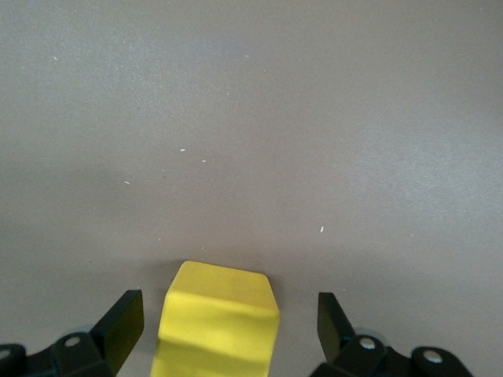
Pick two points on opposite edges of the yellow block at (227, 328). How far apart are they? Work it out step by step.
Physical span ~ 4.8 cm
Opposite edges: (162, 317), (275, 337)
Apparent span = sqrt((275 - 162)**2 + (337 - 317)**2) = 115 px
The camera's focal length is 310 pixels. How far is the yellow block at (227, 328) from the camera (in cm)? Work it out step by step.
Distance from the camera = focal length * physical span / apparent span = 310 * 4.8 / 115 = 12.9 cm
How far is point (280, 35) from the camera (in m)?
0.166
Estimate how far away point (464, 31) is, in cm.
17.4
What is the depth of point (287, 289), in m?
0.175
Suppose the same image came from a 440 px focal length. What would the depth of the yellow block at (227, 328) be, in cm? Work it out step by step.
Distance from the camera = focal length * physical span / apparent span = 440 * 4.8 / 115 = 18.4 cm
